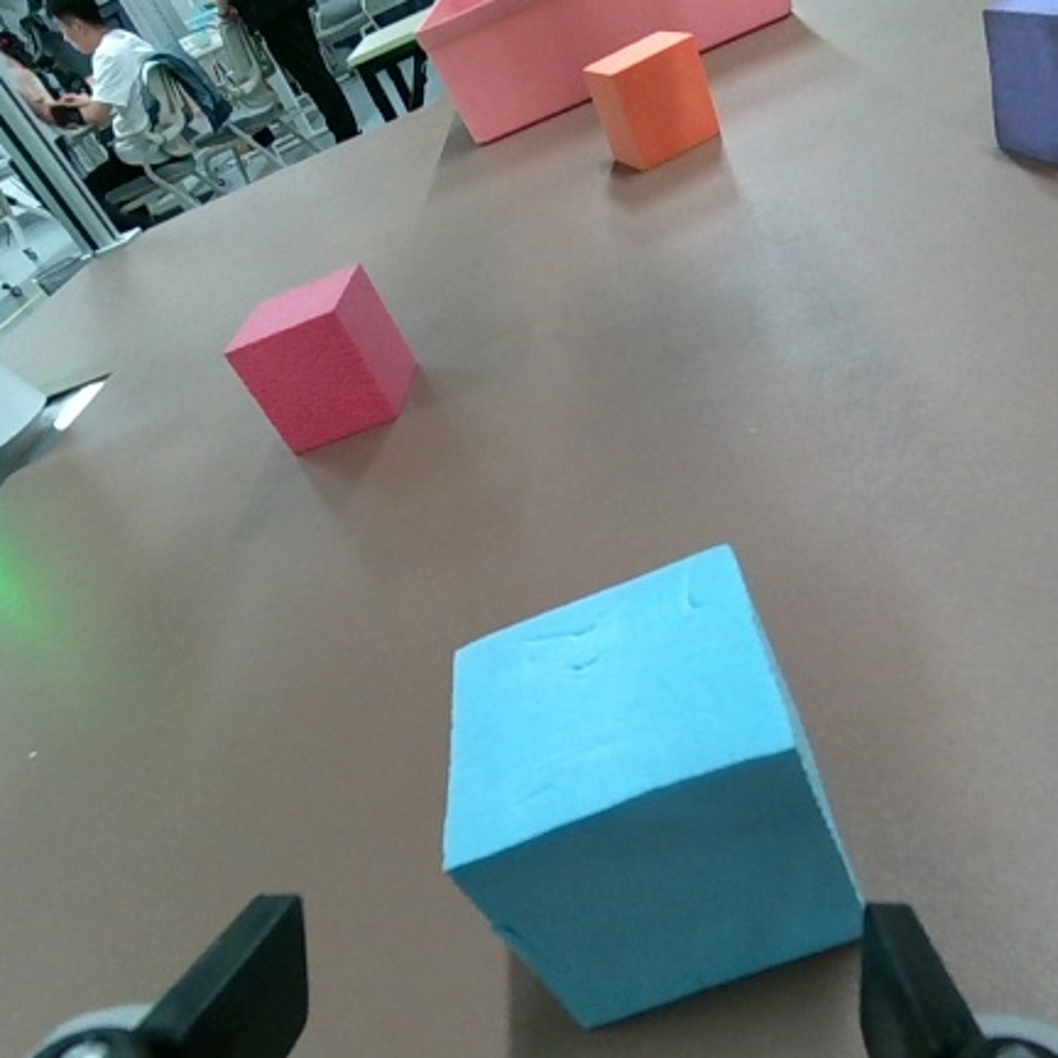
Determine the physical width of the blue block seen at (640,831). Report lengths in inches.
Roughly 2.5 inches.
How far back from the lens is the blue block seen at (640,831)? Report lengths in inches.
Roughly 6.2 inches.
